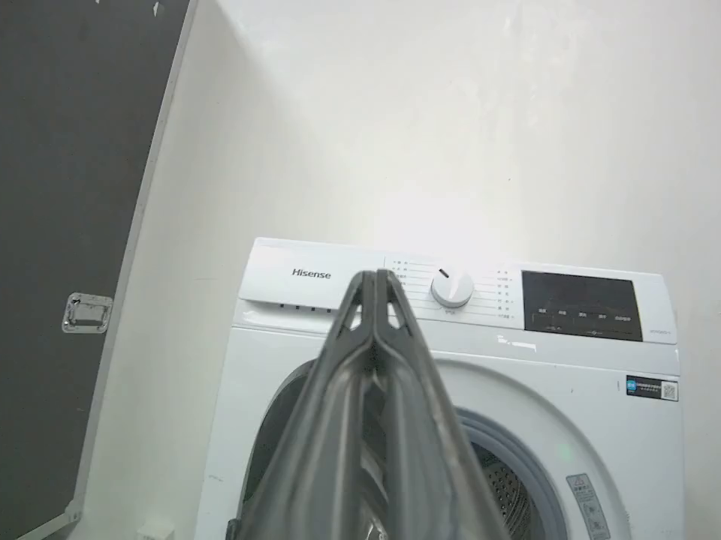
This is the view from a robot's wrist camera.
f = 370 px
Input: Measure point (546, 217) to point (169, 337), straight line. (in centimetres)
Output: About 85.0 centimetres.
Input: Compute the depth of point (381, 208) in camera coordinates. (in centimetres)
Output: About 82.2 centimetres.
Input: Check whether the distance from the camera to point (169, 337) is below 200 centimetres. Reply YES or NO.
Output: YES.
